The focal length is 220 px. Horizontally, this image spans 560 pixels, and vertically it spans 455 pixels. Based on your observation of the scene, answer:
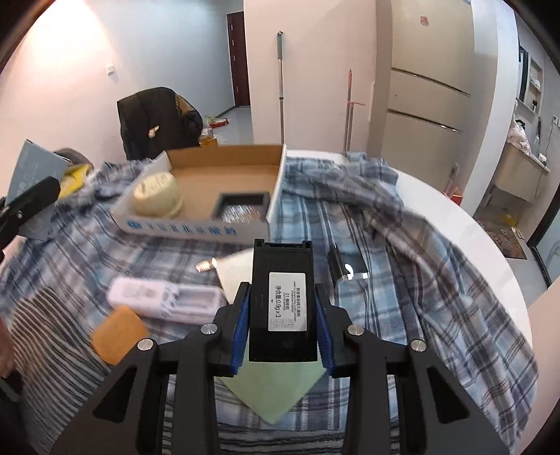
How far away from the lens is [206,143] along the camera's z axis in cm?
211.0

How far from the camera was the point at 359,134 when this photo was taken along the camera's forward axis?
4.769 ft

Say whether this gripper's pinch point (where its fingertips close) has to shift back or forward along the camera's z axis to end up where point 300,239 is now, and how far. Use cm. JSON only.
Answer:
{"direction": "forward", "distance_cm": 11.9}

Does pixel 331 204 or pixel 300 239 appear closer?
pixel 300 239

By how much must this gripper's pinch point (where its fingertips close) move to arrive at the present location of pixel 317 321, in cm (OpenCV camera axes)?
(1.7, 0.5, -3.5)

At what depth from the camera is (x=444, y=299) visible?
0.502 ft

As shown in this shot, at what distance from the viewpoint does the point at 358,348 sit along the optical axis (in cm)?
6.7

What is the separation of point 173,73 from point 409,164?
9.196 feet

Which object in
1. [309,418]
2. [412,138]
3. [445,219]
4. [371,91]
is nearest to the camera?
[309,418]

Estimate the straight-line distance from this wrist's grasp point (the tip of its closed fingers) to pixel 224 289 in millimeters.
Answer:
74

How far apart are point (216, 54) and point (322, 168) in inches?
157.46

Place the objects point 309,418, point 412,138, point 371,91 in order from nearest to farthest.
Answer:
point 309,418 → point 412,138 → point 371,91

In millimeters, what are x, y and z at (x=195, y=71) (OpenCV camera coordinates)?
(-1234, -2401, 2324)

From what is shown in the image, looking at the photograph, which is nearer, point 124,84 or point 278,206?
point 278,206

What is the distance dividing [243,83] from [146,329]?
452.5 centimetres

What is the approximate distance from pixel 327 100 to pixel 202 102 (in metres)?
2.354

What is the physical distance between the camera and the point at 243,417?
4.70 inches

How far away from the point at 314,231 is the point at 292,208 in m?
0.053

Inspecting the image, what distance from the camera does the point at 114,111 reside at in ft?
4.297

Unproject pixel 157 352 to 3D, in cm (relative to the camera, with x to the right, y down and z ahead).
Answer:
(-4.6, 4.5, 6.3)

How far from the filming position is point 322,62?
1.142 metres

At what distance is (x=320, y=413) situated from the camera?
12.0 centimetres

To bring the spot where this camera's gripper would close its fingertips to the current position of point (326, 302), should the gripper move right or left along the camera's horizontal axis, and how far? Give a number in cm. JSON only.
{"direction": "right", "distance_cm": 2.2}

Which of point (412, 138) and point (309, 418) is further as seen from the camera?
point (412, 138)

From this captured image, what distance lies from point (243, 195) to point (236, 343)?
0.228 m

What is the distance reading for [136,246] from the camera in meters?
0.248

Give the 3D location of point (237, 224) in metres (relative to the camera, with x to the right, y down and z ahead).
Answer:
(-0.044, -0.010, 0.222)
